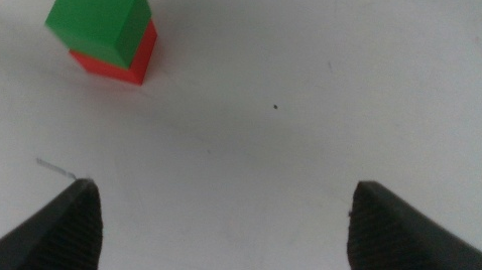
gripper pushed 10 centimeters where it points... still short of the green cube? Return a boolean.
True
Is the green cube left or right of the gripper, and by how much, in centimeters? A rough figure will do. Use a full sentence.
Measured left/right from the fingertips, the green cube sits 7 centimeters left.
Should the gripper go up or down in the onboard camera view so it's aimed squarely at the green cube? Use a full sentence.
As shown by the wrist cam, the gripper reaches the green cube in aim by moving up.
